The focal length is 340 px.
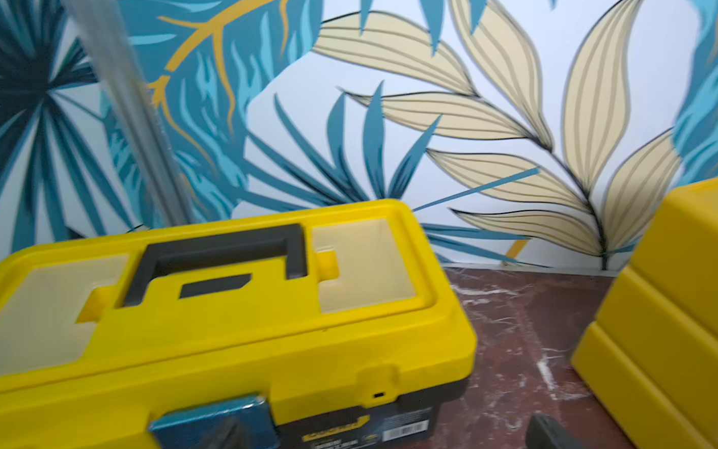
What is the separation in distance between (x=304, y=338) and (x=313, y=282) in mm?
47

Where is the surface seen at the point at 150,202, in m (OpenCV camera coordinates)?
(-0.293, -0.029, 0.514)

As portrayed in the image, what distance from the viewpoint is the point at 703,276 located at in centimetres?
22.5

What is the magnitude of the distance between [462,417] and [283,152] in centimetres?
37.7

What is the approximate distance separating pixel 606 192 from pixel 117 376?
560mm

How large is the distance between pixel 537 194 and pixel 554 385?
0.776ft

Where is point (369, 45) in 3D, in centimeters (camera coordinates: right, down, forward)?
(1.5, -19.1, 39.7)

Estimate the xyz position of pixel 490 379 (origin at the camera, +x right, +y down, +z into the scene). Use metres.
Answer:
(0.151, 0.166, 0.374)

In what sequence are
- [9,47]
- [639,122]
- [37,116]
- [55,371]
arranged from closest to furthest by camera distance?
[55,371], [9,47], [37,116], [639,122]

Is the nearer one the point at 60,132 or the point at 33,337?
the point at 33,337

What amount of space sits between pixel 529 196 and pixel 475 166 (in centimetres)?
9.3

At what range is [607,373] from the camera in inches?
12.69

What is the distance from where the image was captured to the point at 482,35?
375 mm

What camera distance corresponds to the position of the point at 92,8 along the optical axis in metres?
0.395

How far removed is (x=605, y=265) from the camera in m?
0.517

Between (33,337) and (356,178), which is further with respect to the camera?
(356,178)

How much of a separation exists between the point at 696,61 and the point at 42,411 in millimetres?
636

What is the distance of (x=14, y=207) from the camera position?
0.342 m

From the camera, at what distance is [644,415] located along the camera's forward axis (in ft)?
0.944

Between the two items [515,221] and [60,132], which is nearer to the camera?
[60,132]

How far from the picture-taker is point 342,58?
0.408 meters

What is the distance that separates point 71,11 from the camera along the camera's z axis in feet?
1.271

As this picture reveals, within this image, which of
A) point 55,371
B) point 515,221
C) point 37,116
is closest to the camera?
point 55,371
